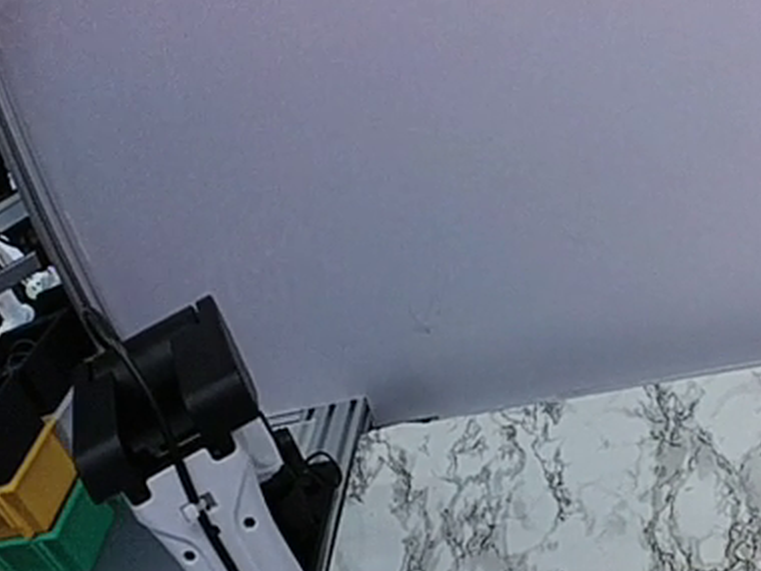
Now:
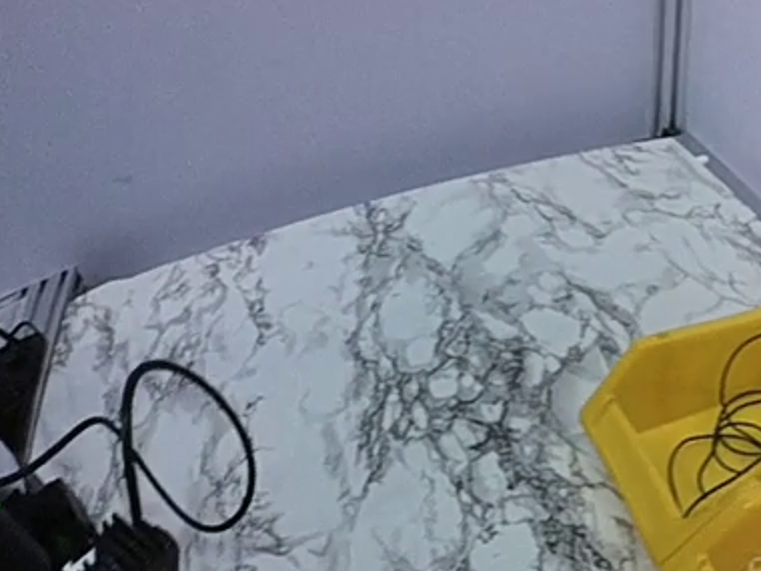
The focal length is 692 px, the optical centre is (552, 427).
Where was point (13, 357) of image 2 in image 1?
[308, 482]
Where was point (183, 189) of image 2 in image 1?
[479, 344]
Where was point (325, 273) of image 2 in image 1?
[621, 455]
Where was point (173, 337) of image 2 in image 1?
[473, 495]
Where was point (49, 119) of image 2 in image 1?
[355, 263]
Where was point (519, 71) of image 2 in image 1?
out of view
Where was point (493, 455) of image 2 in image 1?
out of view
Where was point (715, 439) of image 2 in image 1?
out of view
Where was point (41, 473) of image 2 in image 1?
out of view
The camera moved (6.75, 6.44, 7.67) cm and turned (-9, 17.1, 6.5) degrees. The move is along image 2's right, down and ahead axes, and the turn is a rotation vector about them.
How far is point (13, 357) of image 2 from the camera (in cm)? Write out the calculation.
Match in image 1: (308, 482)
Lens distortion: too large to triangulate
Estimated depth ≈ 54.0 cm
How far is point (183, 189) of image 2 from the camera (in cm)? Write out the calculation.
Match in image 1: (479, 344)
Lens distortion: too large to triangulate
Estimated depth ≈ 65.6 cm
